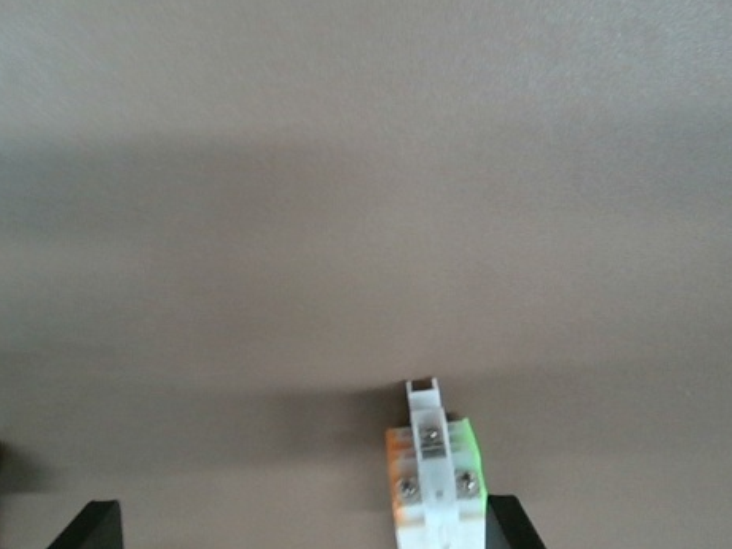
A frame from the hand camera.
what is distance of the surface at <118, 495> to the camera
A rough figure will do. 23 centimeters.
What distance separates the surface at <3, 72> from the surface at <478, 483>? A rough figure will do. 20 centimeters.
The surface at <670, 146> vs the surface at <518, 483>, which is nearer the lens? The surface at <670, 146>.
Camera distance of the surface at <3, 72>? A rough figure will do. 18 centimeters.
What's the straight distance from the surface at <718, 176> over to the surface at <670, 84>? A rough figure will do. 3 centimeters.
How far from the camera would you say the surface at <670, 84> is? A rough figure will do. 19 centimeters.
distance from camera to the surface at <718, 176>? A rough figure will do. 20 centimeters.
